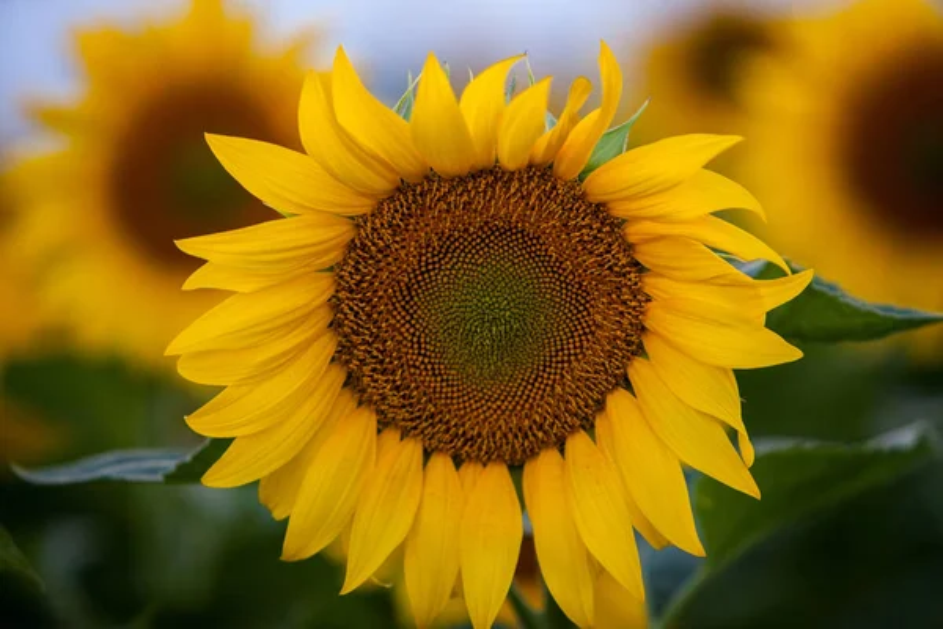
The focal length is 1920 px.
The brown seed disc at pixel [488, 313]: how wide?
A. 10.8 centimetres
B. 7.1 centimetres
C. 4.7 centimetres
A

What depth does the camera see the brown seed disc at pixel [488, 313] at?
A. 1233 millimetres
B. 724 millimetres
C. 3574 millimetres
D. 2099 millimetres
B

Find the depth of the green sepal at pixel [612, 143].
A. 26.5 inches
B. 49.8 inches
A

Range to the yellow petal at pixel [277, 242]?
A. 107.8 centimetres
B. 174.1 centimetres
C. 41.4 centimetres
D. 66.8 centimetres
D

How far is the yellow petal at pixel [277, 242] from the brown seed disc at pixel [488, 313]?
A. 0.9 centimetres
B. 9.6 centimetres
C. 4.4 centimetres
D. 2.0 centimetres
B

